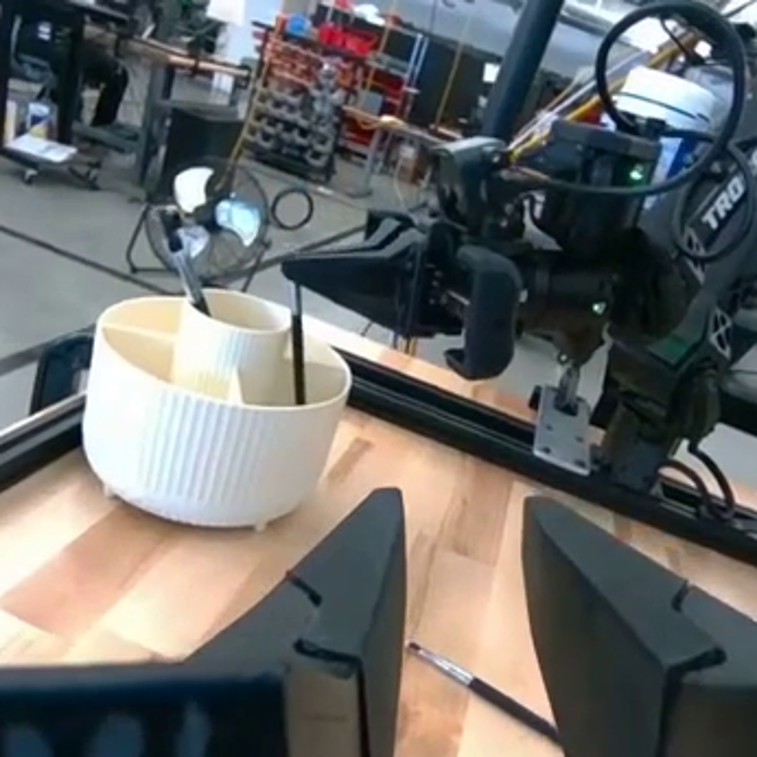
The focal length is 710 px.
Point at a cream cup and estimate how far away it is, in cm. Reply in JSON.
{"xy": [215, 408], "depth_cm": 35.7}
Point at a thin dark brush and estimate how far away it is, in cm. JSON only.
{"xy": [298, 355], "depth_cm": 42.4}
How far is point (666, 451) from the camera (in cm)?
58.6
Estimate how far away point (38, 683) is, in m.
0.036
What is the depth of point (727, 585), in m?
0.536
